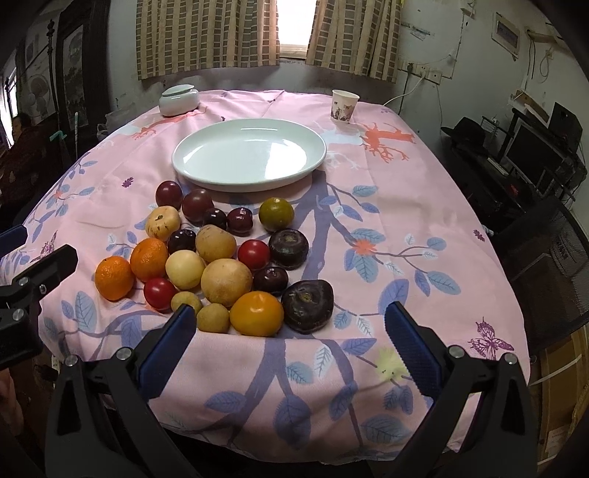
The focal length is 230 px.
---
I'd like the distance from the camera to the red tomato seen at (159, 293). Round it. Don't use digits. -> seventeen centimetres
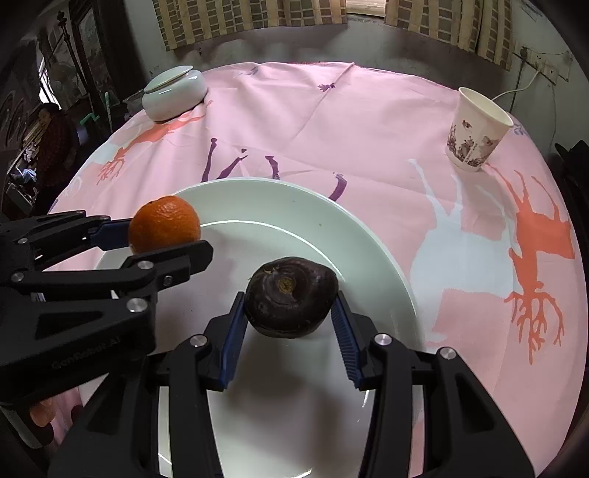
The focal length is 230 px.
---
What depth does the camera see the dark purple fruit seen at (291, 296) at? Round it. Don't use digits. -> eleven centimetres
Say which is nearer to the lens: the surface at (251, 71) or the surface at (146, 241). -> the surface at (146, 241)
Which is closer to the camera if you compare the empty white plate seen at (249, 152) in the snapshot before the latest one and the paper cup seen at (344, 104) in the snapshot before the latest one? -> the empty white plate
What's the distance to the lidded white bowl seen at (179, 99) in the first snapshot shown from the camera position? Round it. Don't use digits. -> fifty-three centimetres
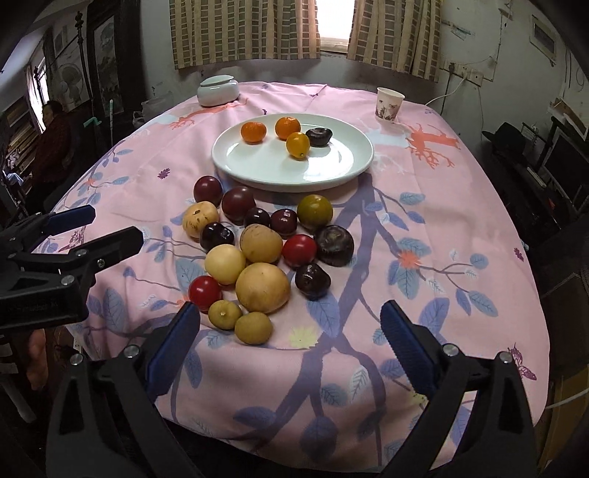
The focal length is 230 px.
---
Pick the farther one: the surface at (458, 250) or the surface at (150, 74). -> the surface at (150, 74)
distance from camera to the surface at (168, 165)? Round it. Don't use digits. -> thirty-six centimetres
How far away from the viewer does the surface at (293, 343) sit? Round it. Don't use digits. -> seventeen centimetres
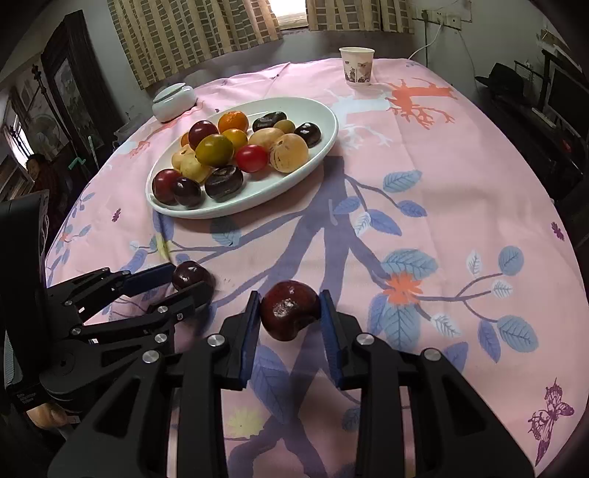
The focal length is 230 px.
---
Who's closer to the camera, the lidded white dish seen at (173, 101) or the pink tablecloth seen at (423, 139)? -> the pink tablecloth
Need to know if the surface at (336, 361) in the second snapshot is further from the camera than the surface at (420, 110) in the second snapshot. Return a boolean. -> false
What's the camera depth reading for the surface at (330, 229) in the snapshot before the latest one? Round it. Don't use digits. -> twenty-three centimetres
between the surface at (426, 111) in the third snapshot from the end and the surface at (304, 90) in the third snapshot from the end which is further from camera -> the surface at (304, 90) in the third snapshot from the end
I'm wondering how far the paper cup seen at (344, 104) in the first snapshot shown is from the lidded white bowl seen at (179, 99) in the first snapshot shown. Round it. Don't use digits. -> forty-eight centimetres
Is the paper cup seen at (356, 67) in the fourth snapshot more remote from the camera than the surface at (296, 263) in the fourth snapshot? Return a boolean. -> true
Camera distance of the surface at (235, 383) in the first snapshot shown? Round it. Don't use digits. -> thirteen centimetres
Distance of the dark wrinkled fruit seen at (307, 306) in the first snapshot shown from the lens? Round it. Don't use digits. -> eighteen centimetres
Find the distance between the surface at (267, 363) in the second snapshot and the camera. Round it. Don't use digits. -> thirteen centimetres
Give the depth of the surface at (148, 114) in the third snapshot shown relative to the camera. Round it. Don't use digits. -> ninety-four centimetres
